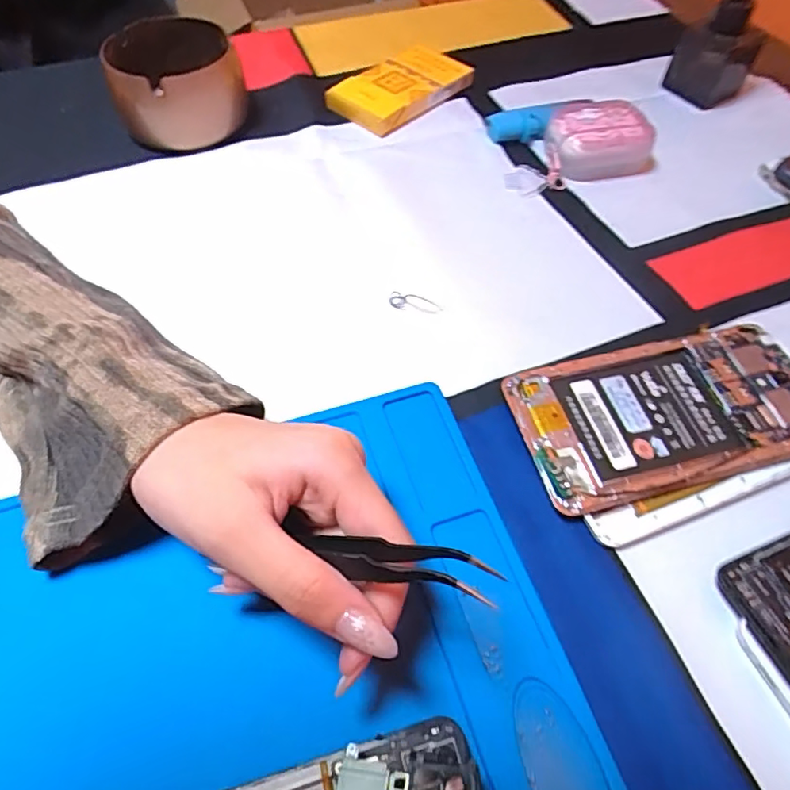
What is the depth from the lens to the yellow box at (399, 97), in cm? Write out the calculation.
Edges: (344, 117), (459, 61)
Real size across the view ≈ 9.7 cm
Size in pixels = √((459 − 344)² + (117 − 61)²) = 128 px
Focal length ≈ 560 px
Distance from the camera = focal length × real size / size in pixels = 560 × 9.7 / 128 = 42.4 cm
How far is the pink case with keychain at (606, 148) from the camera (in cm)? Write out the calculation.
Edges: (543, 142), (655, 142)
Real size across the view ≈ 7.4 cm
Size in pixels = 655 − 543 = 112 px
Distance from the camera = focal length × real size / size in pixels = 560 × 7.4 / 112 = 37.0 cm
